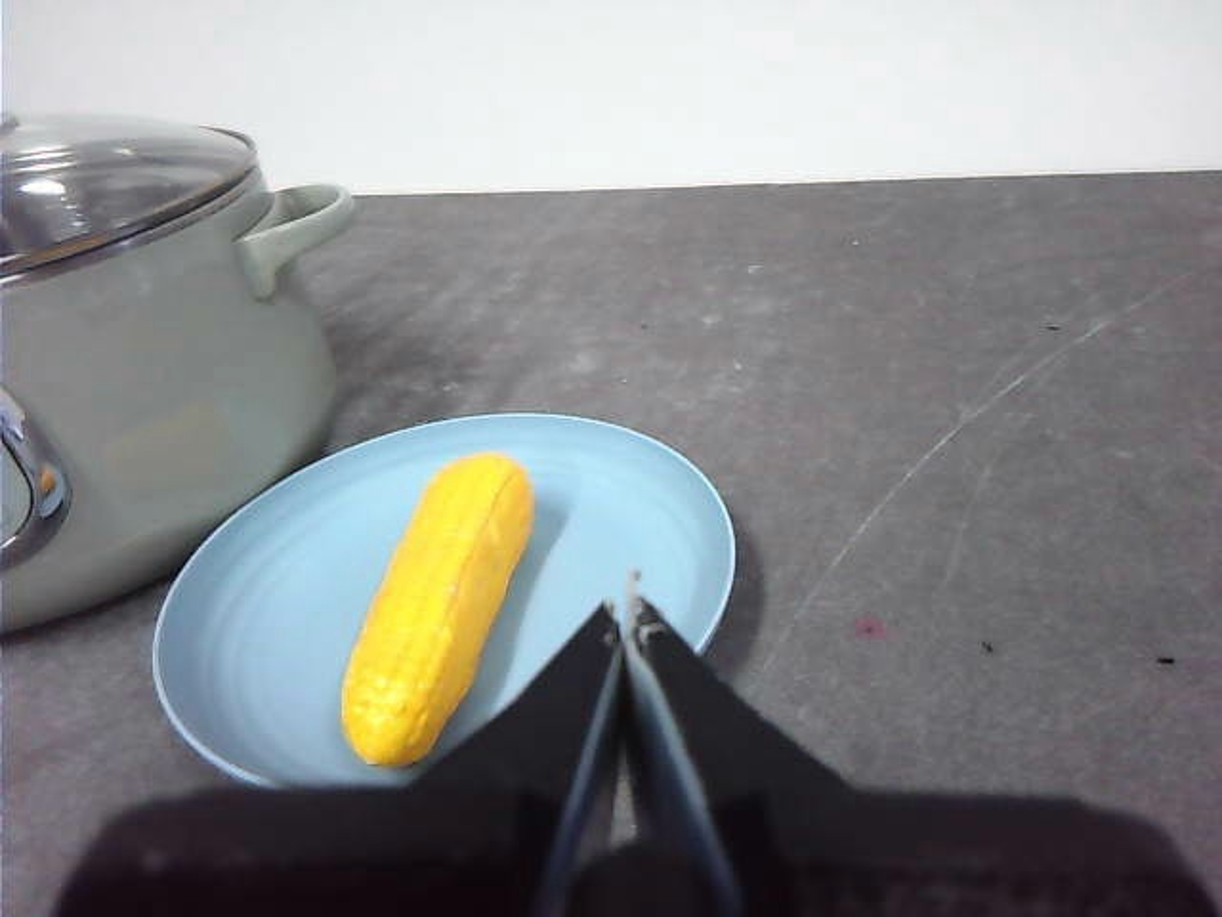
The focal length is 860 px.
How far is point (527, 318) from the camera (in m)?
0.548
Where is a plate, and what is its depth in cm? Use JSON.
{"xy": [650, 507], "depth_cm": 35.1}
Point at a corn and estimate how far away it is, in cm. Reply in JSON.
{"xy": [442, 595], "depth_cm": 27.3}
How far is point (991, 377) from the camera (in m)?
0.427
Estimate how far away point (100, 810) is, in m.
0.259
